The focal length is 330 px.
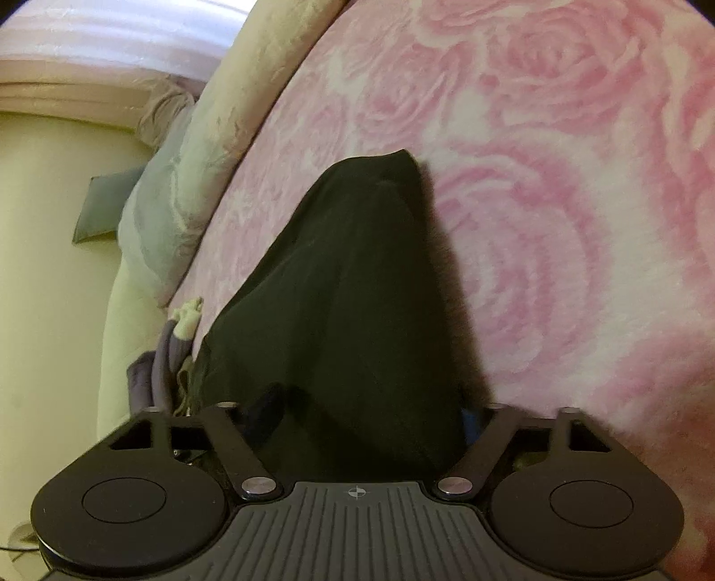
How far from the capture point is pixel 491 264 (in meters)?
0.14

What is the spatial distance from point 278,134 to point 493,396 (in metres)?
0.47

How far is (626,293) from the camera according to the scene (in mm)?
86

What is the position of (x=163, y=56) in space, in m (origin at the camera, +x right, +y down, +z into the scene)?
(-1.037, -1.353, 1.161)

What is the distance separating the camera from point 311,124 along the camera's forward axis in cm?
34.8

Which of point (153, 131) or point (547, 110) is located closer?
point (547, 110)

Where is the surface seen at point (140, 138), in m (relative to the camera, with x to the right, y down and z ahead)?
(-1.346, -1.054, 1.536)

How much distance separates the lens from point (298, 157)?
358mm

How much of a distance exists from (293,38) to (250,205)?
28.5 cm

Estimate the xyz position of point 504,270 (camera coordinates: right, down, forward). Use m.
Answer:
(0.062, -0.016, 0.130)

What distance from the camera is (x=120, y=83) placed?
47.27 inches

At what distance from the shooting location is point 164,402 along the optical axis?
65.0cm

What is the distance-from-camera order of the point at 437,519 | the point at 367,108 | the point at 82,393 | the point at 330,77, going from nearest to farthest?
the point at 437,519
the point at 367,108
the point at 330,77
the point at 82,393

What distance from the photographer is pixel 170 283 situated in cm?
97.8

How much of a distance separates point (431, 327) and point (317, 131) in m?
0.30

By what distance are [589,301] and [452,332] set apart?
0.211 feet

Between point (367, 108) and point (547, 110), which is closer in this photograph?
point (547, 110)

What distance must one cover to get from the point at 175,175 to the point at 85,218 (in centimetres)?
96.5

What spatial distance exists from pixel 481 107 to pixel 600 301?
0.12 meters

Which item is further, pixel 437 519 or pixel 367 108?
pixel 367 108

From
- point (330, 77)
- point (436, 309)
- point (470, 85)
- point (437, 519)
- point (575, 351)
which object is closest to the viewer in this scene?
point (437, 519)

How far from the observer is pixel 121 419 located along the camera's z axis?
0.94 meters

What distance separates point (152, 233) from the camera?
858 mm
